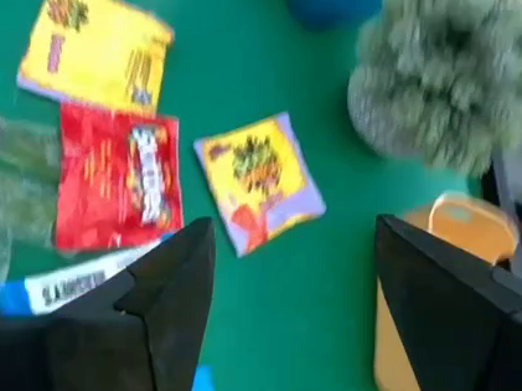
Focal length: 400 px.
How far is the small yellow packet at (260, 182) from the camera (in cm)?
28.0
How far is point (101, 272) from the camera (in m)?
0.21
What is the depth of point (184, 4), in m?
0.30
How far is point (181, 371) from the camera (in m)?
0.08
